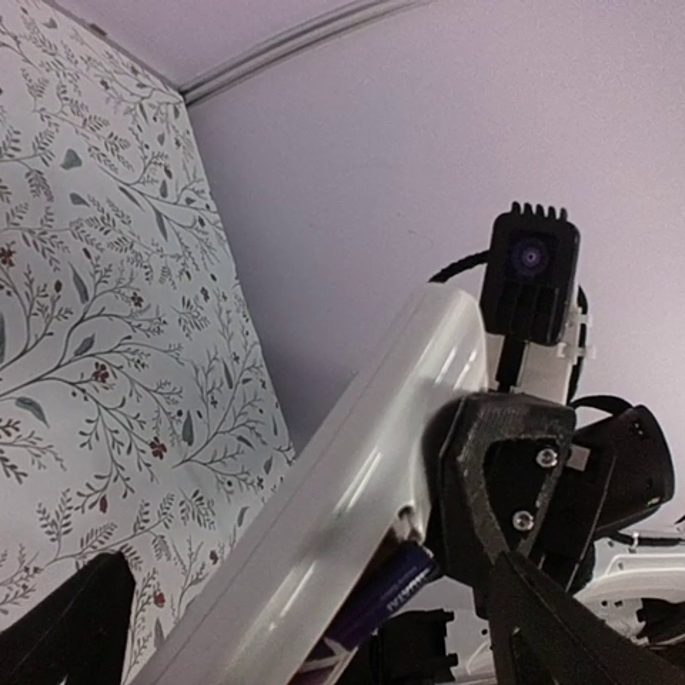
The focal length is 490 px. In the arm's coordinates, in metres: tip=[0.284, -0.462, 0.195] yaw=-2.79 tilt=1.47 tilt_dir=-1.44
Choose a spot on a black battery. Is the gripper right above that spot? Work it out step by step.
Black battery: pixel (397, 588)
Spot straight below the gripper: (310, 587)
Offset right in the picture: about 0.003 m
Offset up in the picture: about -0.002 m
Picture right, in the arm's axes = (cos(yaw), sin(yaw)) = (cos(-2.79), sin(-2.79)) = (-0.939, -0.344)
Picture up, in the arm's axes = (-sin(yaw), cos(yaw)) = (0.344, -0.939)
Move = offset right * picture right + offset up * picture up = 0.003 * (-0.939, -0.344) + (-0.002) * (0.344, -0.939) = (-0.004, 0.001) m
Target = tip + move = (0.284, -0.462) + (-0.004, 0.001) = (0.280, -0.461) m
Length of the move = sqrt((-0.004)^2 + 0.001^2) = 0.004 m
Lined up (within 0.02 m)? 0.004 < 0.02, so yes
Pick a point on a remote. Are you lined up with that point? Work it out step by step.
Remote: pixel (341, 493)
Spot straight below the gripper: (310, 587)
Offset right in the picture: about -0.021 m (measured in the arm's xy plane; from this camera angle, the point appears right of the landing spot)
Offset up in the picture: about 0.008 m
Picture right, in the arm's axes = (cos(yaw), sin(yaw)) = (cos(-2.79), sin(-2.79)) = (-0.939, -0.344)
Picture up, in the arm's axes = (-sin(yaw), cos(yaw)) = (0.344, -0.939)
Move = offset right * picture right + offset up * picture up = -0.021 * (-0.939, -0.344) + 0.008 * (0.344, -0.939) = (0.022, 0.000) m
Target = tip + move = (0.284, -0.462) + (0.022, 0.000) = (0.306, -0.462) m
Length of the move = sqrt(0.022^2 + 0.000^2) = 0.022 m
Lined up (within 0.02 m)? 0.022 >= 0.02, so no
